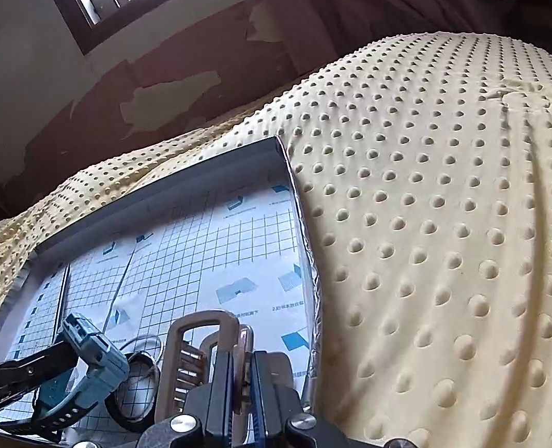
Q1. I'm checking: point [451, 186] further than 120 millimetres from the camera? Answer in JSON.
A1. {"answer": true}

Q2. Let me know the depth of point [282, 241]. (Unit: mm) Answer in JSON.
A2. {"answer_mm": 220}

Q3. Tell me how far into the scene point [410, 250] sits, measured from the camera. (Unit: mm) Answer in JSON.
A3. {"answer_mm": 168}

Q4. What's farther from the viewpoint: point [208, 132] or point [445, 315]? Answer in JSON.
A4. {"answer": "point [208, 132]"}

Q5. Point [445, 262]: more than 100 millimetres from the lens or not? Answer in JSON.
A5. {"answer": true}

